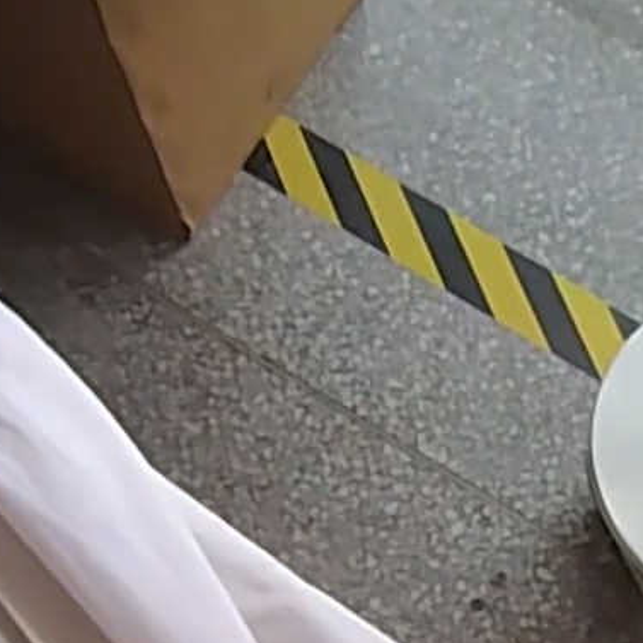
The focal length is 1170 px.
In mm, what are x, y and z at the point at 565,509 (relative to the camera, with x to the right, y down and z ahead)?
(296, 227, 1379)

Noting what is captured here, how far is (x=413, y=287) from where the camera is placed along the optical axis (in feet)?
5.012

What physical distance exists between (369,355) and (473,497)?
0.227 metres

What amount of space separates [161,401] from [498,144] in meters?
0.570

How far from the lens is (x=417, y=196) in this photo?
1.581m

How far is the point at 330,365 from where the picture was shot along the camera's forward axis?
1489 millimetres

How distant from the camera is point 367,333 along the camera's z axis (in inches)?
59.31

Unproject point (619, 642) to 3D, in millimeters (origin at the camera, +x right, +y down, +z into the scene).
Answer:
(349, 376, 1309)

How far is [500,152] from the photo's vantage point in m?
1.603

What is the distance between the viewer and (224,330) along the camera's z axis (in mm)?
1526

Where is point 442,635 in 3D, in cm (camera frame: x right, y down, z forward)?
(14.1, 36.8, 133.2)

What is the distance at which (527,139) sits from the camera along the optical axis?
1613 millimetres

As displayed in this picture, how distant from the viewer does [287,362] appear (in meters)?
1.496

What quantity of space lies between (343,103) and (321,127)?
49mm

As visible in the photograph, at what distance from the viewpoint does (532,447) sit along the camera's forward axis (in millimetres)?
1418
